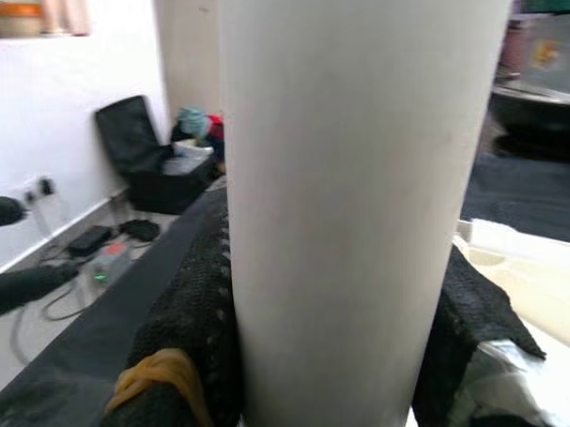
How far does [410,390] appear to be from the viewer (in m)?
0.064

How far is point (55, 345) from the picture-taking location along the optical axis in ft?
0.878

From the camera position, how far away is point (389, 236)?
5.2 centimetres

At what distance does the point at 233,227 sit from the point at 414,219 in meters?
0.026

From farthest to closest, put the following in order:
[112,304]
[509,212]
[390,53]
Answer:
1. [509,212]
2. [112,304]
3. [390,53]

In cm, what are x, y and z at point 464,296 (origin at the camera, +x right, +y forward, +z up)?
(2.9, 6.2, -1.3)

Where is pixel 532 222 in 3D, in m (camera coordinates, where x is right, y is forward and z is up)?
(0.286, 0.435, -0.011)

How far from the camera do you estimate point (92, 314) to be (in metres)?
0.293

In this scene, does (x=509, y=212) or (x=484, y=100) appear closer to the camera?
(x=484, y=100)

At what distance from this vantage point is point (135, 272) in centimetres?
34.2

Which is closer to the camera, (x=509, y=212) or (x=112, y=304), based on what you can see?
(x=112, y=304)

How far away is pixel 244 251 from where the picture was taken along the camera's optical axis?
0.182 ft

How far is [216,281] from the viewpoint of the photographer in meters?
0.062

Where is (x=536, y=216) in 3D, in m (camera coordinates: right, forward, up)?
(0.301, 0.451, -0.003)

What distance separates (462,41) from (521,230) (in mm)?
440

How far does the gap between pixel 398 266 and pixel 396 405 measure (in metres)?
0.027

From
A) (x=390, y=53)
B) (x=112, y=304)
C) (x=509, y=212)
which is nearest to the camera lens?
(x=390, y=53)

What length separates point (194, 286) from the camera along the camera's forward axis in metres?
0.061

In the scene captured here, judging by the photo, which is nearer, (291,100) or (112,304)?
(291,100)

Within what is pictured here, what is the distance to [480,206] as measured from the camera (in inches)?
18.39

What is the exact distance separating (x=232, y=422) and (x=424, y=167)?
51 mm

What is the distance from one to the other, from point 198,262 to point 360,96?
3.8 cm

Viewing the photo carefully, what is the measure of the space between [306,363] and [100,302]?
0.299 m
